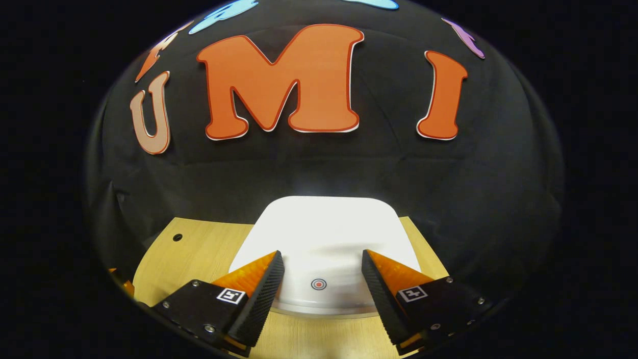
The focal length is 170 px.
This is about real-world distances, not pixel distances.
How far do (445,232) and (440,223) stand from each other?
5.5cm

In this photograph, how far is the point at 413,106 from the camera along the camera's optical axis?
282 mm

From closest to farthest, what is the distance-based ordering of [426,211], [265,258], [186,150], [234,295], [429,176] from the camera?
[234,295] → [265,258] → [186,150] → [429,176] → [426,211]

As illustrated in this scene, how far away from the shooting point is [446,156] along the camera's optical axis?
368 millimetres

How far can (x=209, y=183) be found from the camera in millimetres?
400

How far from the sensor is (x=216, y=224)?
20.26 inches

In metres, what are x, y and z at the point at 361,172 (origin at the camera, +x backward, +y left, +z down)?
(-0.394, -0.105, -0.021)

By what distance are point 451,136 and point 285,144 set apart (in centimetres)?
43.3

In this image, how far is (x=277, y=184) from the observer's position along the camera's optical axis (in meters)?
0.407

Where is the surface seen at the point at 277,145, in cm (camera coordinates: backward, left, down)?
(-33.6, 8.9, -8.2)

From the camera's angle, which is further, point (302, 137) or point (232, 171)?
point (232, 171)

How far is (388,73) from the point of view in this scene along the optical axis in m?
0.239

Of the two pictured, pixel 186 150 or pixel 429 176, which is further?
pixel 429 176

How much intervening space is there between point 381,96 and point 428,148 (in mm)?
200

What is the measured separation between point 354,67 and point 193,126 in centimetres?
37.6

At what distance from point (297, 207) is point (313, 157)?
0.515 feet

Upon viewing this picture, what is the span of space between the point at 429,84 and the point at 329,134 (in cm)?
27.5

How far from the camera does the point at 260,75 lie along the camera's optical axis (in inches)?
9.13

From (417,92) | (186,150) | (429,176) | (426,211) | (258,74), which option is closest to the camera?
(258,74)

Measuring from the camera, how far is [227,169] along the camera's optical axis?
14.54 inches

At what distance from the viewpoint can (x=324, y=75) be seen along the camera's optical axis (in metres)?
0.242

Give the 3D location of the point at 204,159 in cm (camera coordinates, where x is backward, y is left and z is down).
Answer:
(-34.6, 29.4, -6.2)

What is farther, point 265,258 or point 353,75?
point 353,75
